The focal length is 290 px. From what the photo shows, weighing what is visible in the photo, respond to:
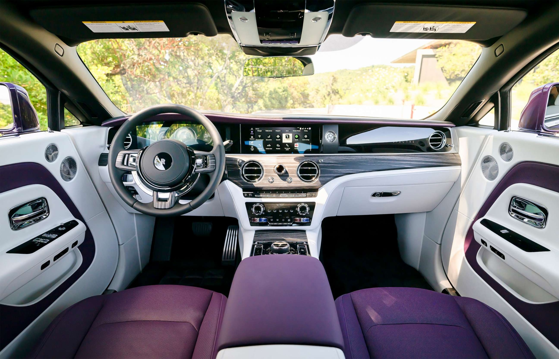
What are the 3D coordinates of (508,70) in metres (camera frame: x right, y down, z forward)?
(1.32, -0.63, 1.67)

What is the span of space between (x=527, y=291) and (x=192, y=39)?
2.23 meters

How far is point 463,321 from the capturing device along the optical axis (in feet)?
3.70

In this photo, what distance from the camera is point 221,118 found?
186 centimetres

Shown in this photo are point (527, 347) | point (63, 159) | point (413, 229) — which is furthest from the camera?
point (413, 229)

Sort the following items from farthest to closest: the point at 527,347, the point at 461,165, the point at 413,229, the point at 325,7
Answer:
the point at 413,229, the point at 461,165, the point at 325,7, the point at 527,347

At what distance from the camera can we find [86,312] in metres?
1.13

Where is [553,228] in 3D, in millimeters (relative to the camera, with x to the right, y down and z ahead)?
(1188, 211, 1258)

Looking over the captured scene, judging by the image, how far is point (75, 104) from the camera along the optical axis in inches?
73.7

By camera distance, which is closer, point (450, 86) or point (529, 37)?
point (529, 37)

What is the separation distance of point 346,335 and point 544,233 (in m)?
1.02

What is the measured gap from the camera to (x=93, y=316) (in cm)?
112

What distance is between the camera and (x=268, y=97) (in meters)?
2.29

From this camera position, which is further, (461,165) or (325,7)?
(461,165)

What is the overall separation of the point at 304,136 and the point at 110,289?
5.39 ft

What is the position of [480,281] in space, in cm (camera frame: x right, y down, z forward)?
(112, 57, 161)

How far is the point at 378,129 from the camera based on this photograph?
77.9 inches

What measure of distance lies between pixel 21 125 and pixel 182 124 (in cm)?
81

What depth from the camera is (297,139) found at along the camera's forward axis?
1.94 m

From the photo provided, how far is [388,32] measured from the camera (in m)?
1.60

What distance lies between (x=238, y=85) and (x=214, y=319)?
7.02ft

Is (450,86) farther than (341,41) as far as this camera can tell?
Yes

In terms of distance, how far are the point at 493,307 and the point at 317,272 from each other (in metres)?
1.16
